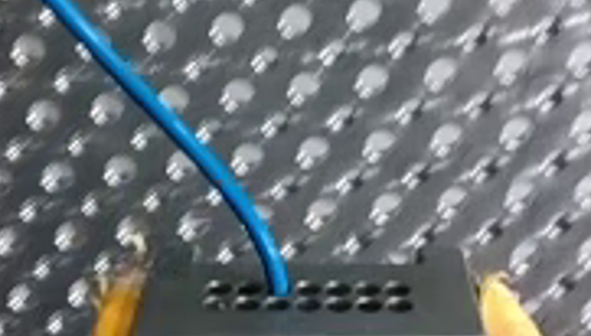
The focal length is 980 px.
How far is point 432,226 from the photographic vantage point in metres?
0.298

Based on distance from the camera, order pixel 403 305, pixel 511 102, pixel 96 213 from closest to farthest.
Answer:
1. pixel 403 305
2. pixel 511 102
3. pixel 96 213

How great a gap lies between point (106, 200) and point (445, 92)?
10.9 cm

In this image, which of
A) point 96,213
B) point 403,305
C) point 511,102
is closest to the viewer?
point 403,305

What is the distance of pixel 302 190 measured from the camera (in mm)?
298

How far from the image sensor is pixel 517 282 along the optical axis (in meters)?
0.302

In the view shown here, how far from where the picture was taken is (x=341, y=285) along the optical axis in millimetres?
125

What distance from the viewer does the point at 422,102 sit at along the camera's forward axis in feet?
0.940

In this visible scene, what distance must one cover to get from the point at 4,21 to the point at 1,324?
0.102m

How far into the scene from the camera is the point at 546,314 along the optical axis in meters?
0.305

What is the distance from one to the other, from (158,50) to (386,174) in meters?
0.077

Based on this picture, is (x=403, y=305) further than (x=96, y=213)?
No

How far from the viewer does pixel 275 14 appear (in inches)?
11.09

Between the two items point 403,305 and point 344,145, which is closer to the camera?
point 403,305

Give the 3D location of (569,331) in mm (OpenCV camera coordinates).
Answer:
(85, 51, 305)

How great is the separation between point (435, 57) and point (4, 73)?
12.8cm

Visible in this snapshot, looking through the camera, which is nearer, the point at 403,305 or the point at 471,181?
the point at 403,305

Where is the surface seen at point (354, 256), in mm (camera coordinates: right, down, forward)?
(18, 27, 303)

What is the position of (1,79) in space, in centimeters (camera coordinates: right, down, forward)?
(-8.8, -2.6, 29.5)

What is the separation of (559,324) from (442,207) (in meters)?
0.053

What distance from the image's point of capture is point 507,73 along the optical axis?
28.1 centimetres

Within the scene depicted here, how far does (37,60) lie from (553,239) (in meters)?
0.163

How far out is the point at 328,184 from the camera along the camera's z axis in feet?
0.974
